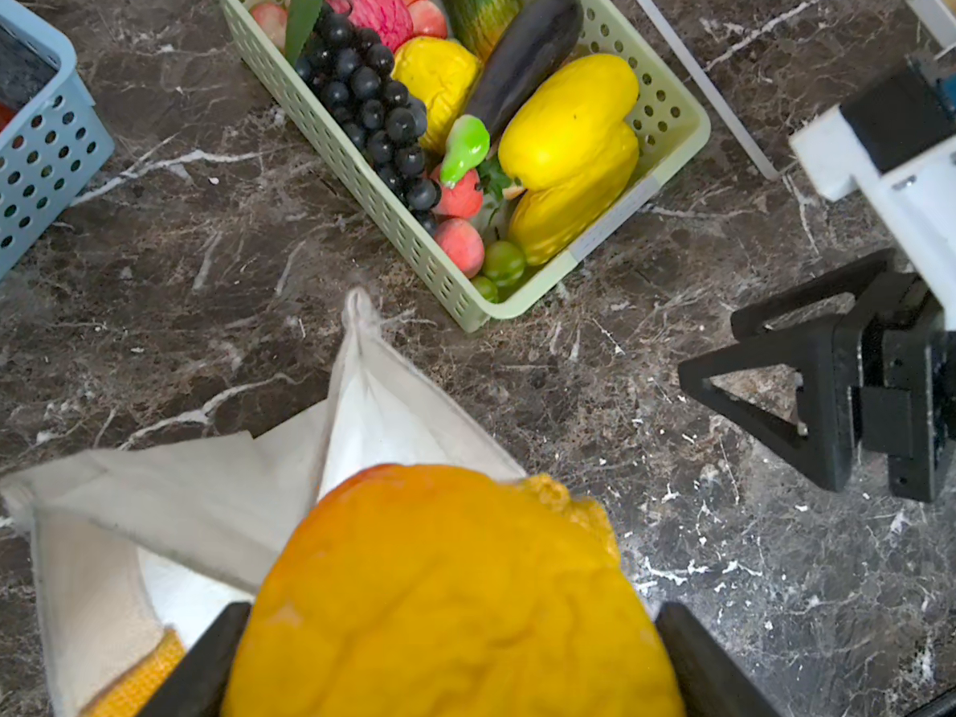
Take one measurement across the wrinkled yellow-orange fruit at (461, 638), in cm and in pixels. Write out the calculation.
Actual size ≈ 5.7 cm
Edge pixels: (243, 638), (658, 638)
Apparent size = 658 − 243 = 415 px
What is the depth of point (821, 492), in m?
0.405
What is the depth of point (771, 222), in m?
0.454
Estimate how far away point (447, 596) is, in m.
0.070
